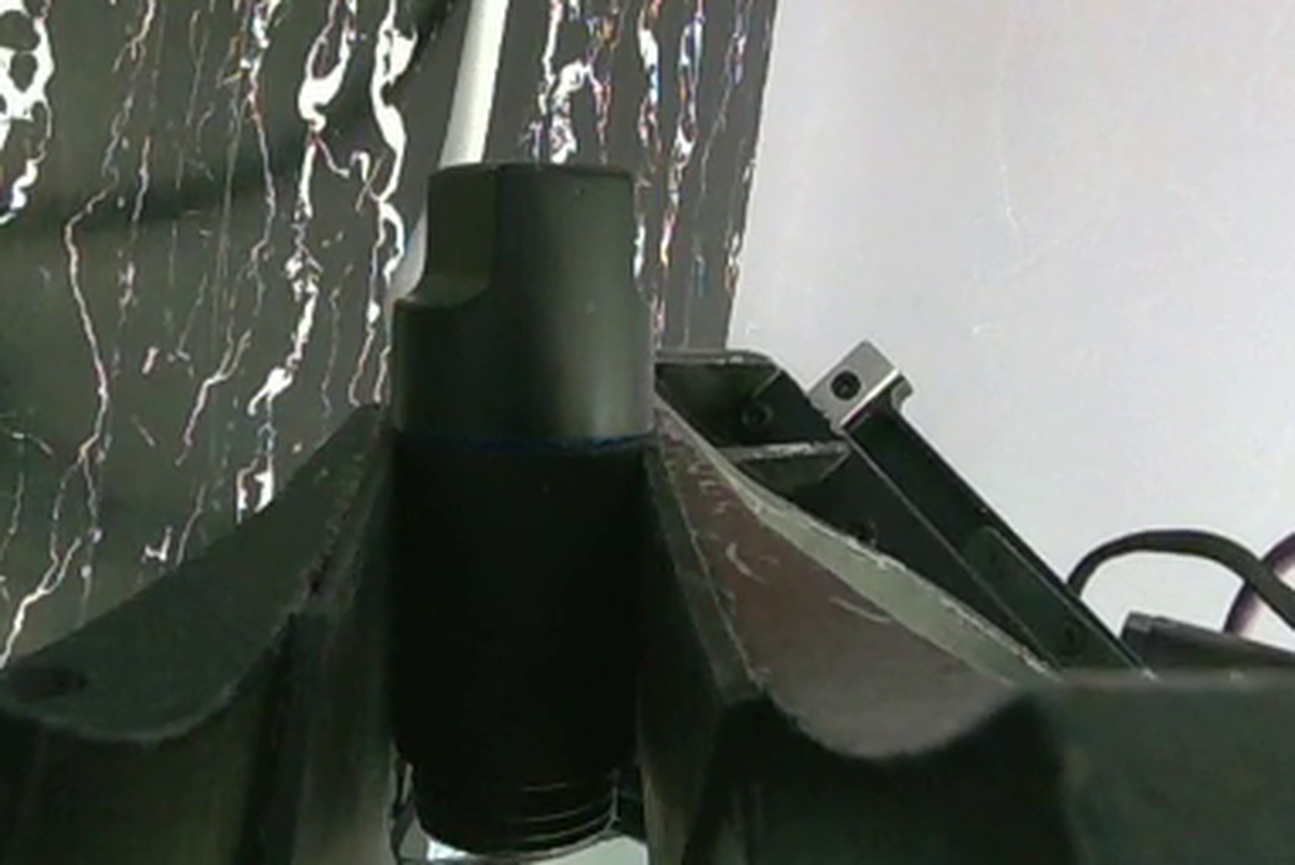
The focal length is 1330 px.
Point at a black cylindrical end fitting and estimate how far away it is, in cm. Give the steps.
Location: (520, 344)
Opposite edges: (522, 167), (522, 853)
Span in pixels = 853 − 167 = 686 px
Physical span ≈ 6.1 cm
Distance = focal length × physical span / span in pixels = 1330 × 6.1 / 686 = 11.8 cm
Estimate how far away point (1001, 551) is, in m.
0.244
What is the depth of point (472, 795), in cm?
11.8
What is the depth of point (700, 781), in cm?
7.7
